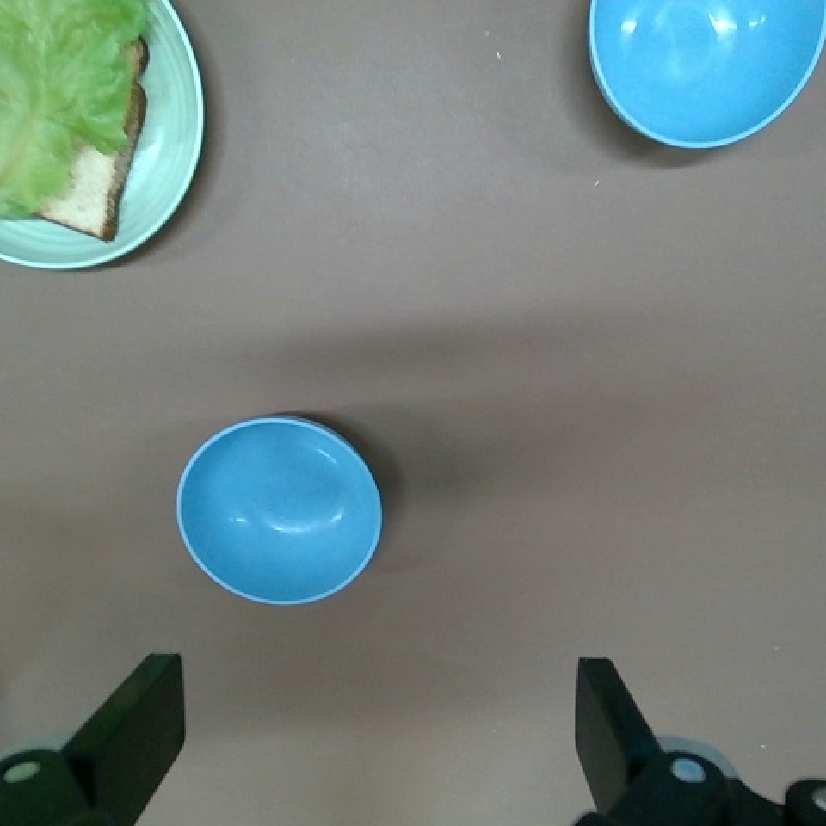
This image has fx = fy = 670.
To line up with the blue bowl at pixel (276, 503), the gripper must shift left.
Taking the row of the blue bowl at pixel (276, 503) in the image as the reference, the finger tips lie below it.
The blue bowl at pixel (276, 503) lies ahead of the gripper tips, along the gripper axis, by 32.1 cm.
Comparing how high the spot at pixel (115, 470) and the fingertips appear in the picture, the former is higher.
